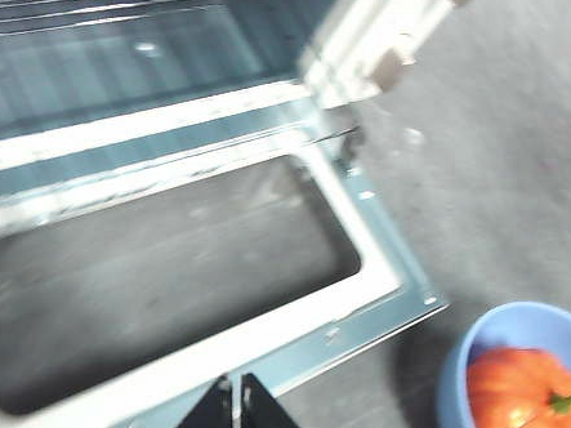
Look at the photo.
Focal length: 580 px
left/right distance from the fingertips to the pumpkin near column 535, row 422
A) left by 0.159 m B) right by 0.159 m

B

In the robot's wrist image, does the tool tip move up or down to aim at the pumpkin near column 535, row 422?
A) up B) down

B

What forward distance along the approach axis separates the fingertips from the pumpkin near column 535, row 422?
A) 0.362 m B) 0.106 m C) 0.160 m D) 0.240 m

C

